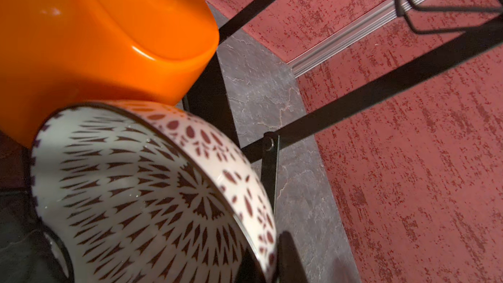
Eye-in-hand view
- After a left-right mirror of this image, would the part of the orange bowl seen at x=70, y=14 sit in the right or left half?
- Right.
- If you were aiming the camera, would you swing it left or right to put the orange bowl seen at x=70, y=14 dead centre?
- Left.
